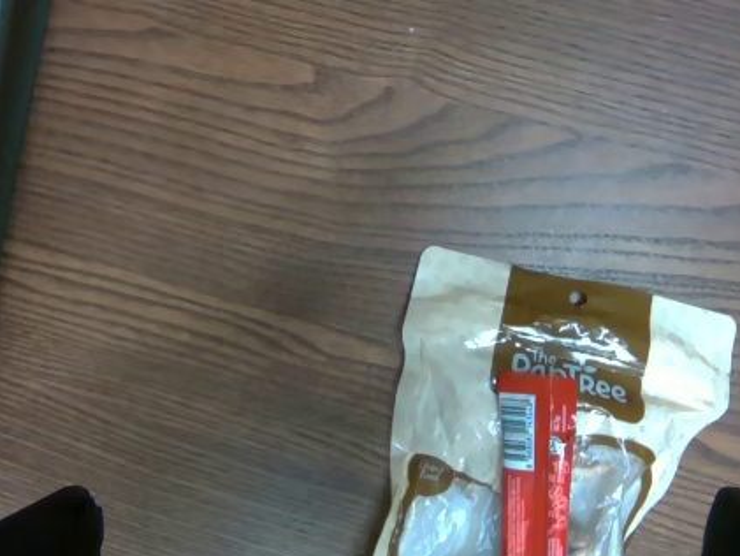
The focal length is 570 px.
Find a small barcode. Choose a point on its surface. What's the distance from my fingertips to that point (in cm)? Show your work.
Where the fingertips would meet: at (387, 520), depth ~ 9.5 cm
Small barcode: at (515, 403), depth ~ 25.0 cm
Forward = object depth - fingertip depth = 25.0 - 9.5 = 15.5 cm
Right of the fingertips ~ 5.5 cm
Down from the fingertips ~ 0.4 cm
Straight-line distance = sqrt(forward**2 + right**2 + down**2) = sqrt(15.5**2 + 5.5**2 + 0.4**2) = 16.5 cm
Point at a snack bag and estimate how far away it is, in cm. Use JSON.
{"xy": [503, 319], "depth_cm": 26.5}
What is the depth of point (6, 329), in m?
0.297
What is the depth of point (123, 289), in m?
0.292
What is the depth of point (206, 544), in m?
0.298
